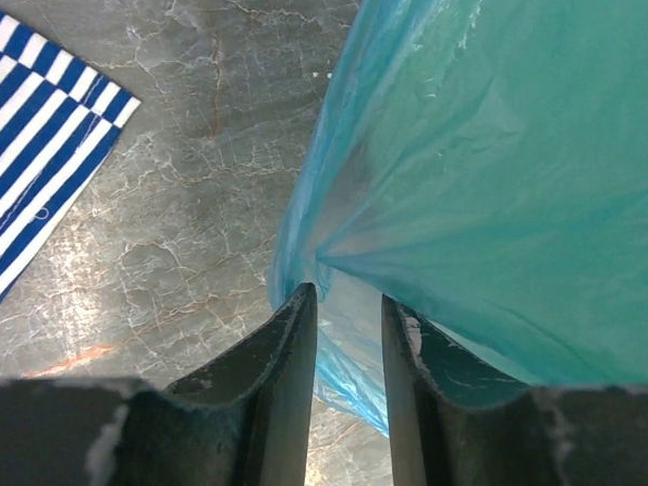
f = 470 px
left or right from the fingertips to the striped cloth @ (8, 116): left
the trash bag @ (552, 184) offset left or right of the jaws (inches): right 3.2
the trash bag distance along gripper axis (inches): 2.1
